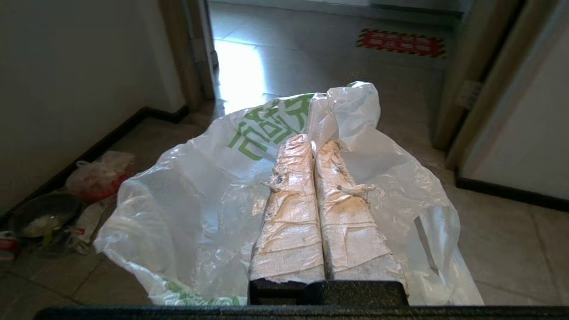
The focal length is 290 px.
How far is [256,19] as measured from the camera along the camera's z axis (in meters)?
2.43

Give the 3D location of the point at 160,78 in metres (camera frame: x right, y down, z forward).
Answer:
(-0.523, -0.349, 1.207)

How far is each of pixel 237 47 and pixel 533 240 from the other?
1.89 metres

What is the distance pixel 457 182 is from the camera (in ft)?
3.42

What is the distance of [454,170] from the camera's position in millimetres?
1094

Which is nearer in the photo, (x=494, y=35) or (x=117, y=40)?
(x=494, y=35)

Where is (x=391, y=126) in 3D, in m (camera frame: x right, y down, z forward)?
(0.492, -0.164, 1.330)

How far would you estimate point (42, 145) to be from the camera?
3.144 ft

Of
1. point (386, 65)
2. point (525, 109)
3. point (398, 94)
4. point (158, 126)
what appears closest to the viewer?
point (525, 109)

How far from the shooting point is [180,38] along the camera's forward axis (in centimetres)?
118.1

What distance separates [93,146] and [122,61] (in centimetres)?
36.4

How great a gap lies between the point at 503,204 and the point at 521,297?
0.34 meters

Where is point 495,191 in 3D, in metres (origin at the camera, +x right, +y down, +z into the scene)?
(0.740, 0.107, 1.003)

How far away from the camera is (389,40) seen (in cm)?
212.8

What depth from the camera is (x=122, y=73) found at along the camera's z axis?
1184 mm

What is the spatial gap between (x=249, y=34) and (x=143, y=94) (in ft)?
3.84

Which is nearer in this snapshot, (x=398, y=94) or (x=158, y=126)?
(x=158, y=126)

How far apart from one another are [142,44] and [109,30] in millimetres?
121

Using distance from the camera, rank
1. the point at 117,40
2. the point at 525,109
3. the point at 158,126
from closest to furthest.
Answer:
the point at 525,109, the point at 117,40, the point at 158,126

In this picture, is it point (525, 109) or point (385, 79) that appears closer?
point (525, 109)

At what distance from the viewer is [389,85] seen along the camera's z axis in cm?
162.0

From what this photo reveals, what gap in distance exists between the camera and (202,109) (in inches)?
55.77

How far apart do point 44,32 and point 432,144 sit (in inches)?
56.95
